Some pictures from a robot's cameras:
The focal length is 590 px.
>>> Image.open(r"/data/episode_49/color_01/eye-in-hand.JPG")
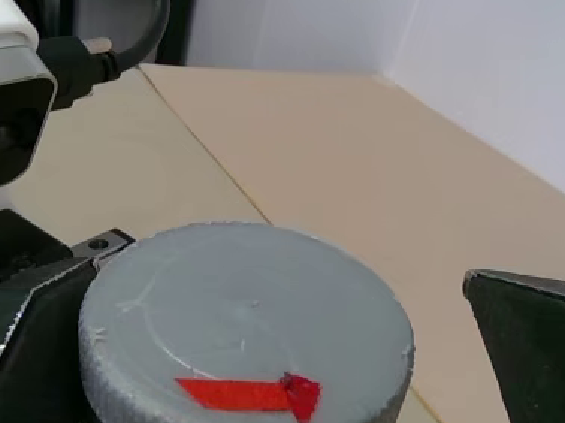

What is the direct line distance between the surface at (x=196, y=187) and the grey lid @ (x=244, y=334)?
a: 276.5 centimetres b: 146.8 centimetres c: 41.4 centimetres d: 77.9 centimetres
c
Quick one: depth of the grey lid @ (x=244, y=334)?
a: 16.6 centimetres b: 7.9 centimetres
b
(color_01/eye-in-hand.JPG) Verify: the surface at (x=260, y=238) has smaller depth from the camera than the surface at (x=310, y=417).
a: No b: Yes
a
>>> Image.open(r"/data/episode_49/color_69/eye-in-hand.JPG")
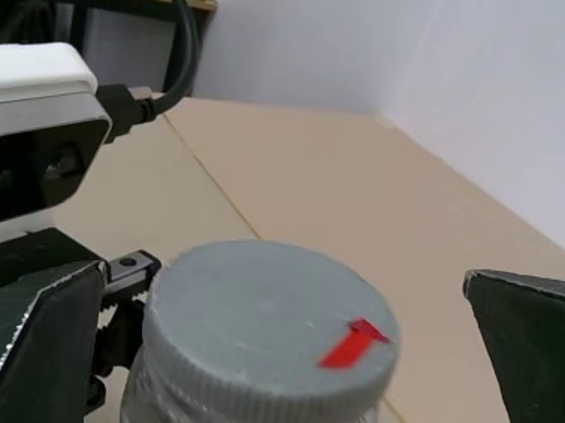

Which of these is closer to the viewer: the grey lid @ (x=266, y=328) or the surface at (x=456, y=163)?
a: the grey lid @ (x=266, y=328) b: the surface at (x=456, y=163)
a
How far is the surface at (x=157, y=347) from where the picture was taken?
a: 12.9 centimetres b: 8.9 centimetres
b
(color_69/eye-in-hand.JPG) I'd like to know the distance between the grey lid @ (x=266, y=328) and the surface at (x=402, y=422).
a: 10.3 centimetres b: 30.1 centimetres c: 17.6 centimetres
b
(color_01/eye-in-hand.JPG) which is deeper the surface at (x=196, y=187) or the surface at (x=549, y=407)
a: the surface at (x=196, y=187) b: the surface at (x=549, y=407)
a
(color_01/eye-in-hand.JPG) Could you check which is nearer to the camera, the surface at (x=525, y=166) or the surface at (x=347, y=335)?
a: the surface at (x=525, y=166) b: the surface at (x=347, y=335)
b
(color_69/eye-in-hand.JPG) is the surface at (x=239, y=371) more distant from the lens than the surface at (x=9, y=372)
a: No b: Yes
b
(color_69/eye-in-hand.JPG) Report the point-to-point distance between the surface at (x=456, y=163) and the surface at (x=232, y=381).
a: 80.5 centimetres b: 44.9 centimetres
a
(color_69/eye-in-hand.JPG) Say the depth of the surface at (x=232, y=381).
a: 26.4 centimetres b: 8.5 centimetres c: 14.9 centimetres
b
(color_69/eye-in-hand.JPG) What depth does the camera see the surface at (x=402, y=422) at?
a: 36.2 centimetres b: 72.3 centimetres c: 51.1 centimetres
a
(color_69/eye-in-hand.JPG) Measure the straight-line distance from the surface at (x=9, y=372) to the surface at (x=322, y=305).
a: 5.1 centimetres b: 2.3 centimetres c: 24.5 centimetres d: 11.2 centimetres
a
